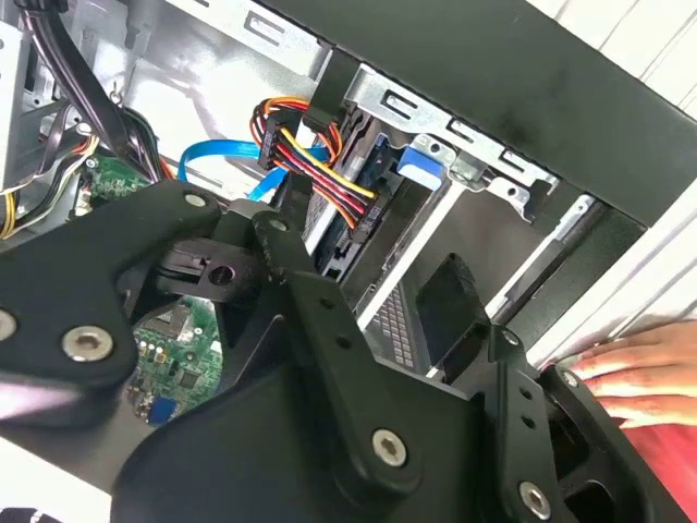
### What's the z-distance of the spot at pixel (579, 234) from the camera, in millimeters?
163 mm

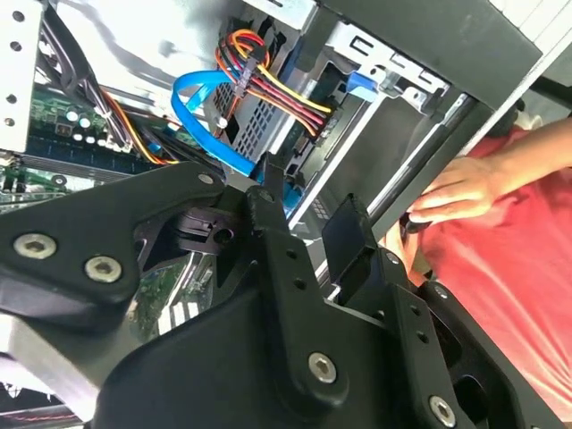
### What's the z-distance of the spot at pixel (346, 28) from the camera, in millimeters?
148 mm

